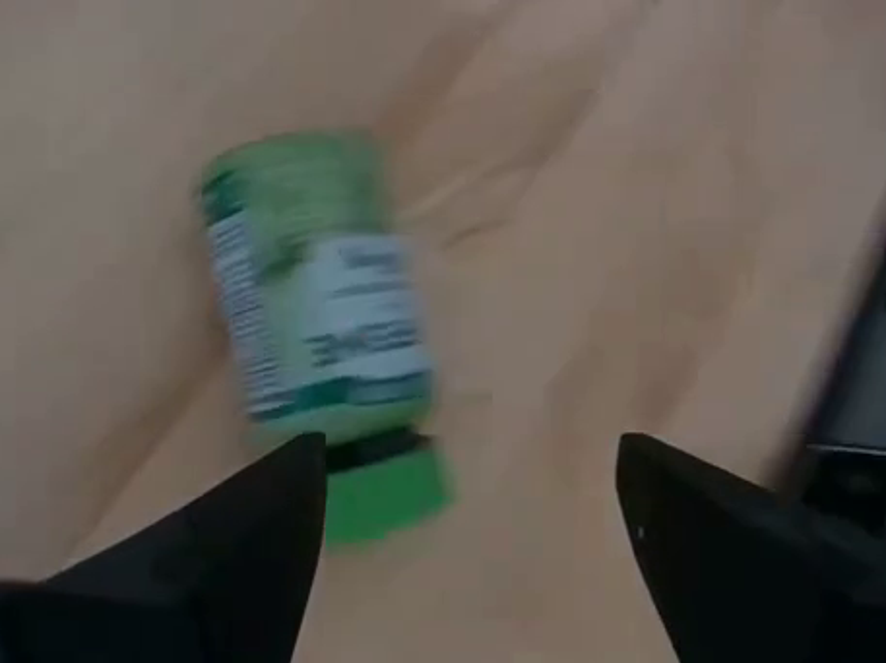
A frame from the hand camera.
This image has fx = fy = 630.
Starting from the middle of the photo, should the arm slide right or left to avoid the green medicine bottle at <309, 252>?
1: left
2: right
2
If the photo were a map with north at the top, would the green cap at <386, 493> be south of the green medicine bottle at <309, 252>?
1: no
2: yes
2
